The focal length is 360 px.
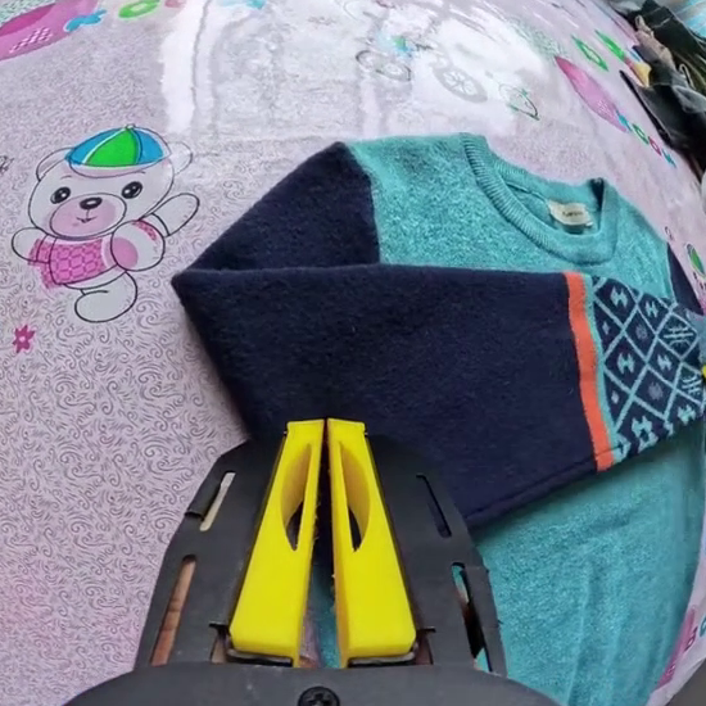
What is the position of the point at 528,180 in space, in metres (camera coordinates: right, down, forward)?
(0.151, -0.153, 0.282)

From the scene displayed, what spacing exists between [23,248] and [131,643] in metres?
0.253

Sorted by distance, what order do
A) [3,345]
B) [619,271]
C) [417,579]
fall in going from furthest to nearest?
1. [619,271]
2. [3,345]
3. [417,579]

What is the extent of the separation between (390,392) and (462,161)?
0.192 m

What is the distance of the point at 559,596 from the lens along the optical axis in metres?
0.227

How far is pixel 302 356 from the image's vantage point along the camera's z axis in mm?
180

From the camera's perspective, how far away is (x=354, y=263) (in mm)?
210

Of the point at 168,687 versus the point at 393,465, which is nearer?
the point at 168,687

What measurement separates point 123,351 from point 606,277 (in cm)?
37.5

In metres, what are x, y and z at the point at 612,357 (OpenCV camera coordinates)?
(0.219, -0.007, 0.266)

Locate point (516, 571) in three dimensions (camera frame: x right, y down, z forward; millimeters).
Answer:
(125, 151, 217)

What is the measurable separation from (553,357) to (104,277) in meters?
0.299

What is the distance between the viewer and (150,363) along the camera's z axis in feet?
0.568

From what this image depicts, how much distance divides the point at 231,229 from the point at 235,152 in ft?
0.230

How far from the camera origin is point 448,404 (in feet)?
0.679

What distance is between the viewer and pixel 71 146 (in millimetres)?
189

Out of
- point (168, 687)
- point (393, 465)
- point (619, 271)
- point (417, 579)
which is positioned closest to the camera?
point (168, 687)

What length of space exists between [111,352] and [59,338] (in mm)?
36

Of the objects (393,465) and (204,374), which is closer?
(393,465)

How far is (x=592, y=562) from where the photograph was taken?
0.794 ft

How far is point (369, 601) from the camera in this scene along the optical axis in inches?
2.41

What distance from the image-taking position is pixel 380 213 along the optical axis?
0.221 metres
